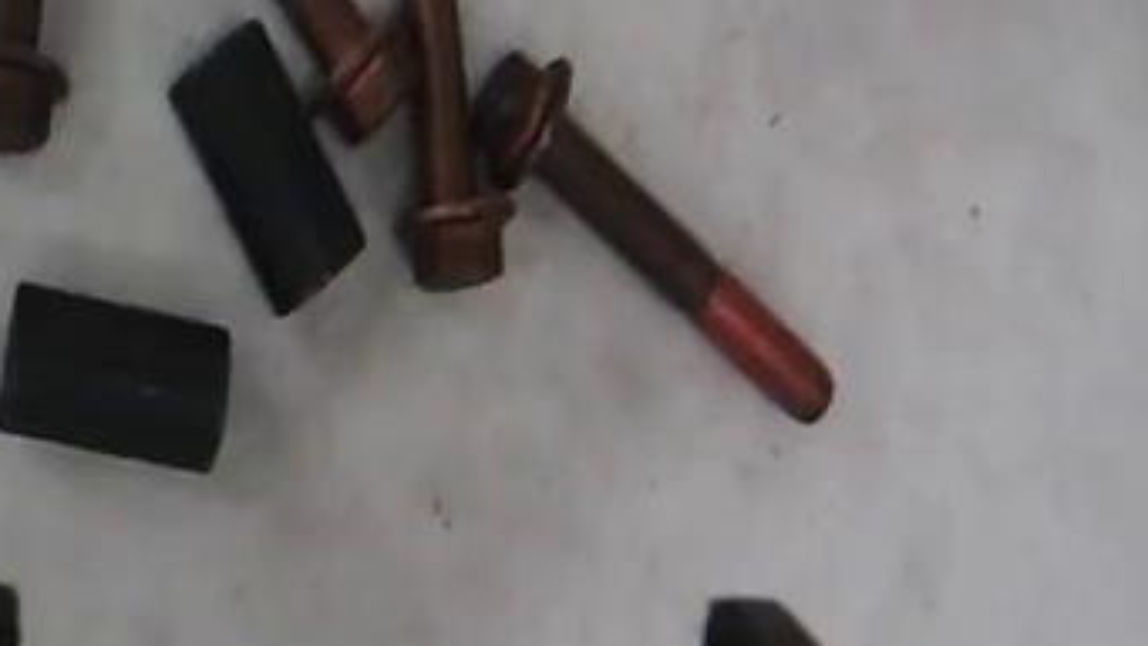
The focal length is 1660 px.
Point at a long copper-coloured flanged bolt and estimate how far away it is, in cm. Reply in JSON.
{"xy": [526, 132], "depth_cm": 24.0}
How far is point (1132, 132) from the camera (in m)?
0.285
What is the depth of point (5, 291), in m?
0.236
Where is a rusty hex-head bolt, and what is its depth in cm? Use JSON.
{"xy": [1, 82], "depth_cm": 22.0}
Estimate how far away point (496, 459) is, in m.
0.252
